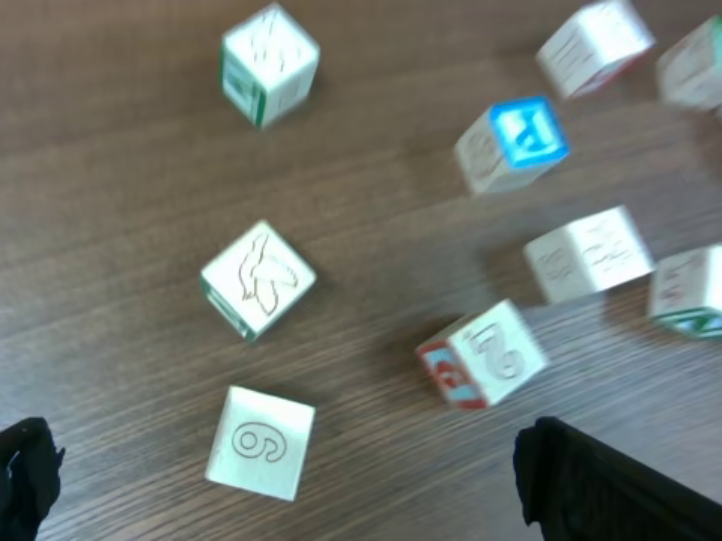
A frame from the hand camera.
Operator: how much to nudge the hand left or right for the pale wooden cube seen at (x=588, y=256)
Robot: 12.0 centimetres right, approximately.
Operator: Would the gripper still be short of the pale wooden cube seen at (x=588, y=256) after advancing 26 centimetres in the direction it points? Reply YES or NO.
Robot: NO
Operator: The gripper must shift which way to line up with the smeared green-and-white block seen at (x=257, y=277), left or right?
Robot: Looks like left.
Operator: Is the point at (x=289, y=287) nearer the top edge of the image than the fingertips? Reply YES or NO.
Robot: YES.
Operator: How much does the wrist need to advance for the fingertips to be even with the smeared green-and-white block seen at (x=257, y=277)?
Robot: Estimated 8.2 centimetres.
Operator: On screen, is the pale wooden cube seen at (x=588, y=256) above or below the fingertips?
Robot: The pale wooden cube seen at (x=588, y=256) appears above the fingertips in the photo.
